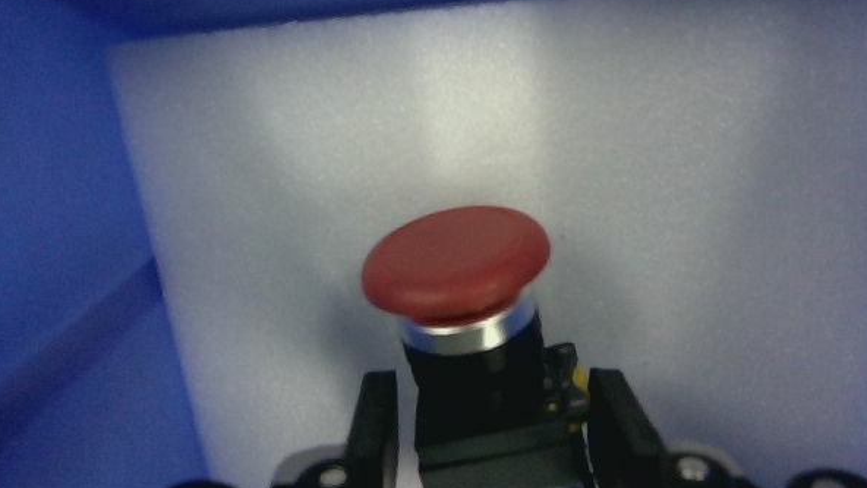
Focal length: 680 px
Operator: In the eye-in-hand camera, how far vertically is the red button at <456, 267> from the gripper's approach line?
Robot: Up: 0.041 m.
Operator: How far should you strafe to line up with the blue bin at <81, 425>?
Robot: Left: 0.084 m.
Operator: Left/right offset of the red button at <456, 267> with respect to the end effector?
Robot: Left: 0.009 m.
